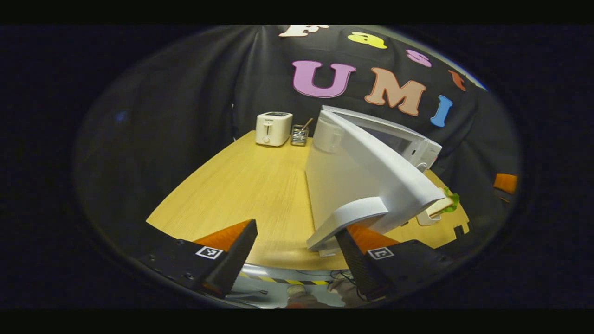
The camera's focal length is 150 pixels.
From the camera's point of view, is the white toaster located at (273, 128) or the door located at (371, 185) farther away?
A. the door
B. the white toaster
B. the white toaster
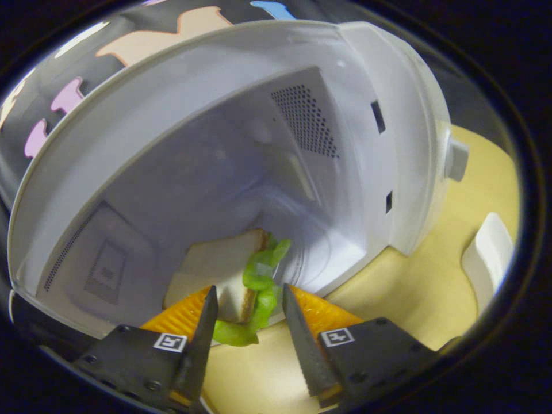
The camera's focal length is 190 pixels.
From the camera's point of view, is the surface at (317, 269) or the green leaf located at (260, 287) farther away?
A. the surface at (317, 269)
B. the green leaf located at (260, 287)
A. the surface at (317, 269)
